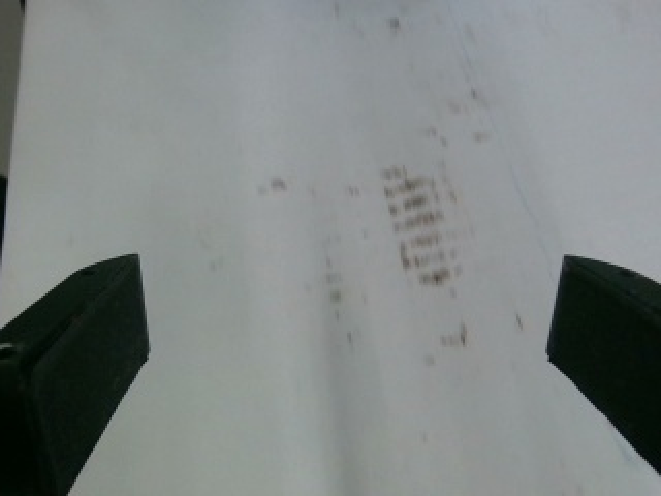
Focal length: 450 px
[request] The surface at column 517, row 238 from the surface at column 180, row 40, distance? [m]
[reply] I get 0.249 m.
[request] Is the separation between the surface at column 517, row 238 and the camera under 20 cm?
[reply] No
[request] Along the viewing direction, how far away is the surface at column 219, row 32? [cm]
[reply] That's 30.1 cm.
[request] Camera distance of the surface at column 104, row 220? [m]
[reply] 0.251 m.
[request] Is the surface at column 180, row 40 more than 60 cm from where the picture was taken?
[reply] No
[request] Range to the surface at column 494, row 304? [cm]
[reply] Estimated at 23.9 cm.
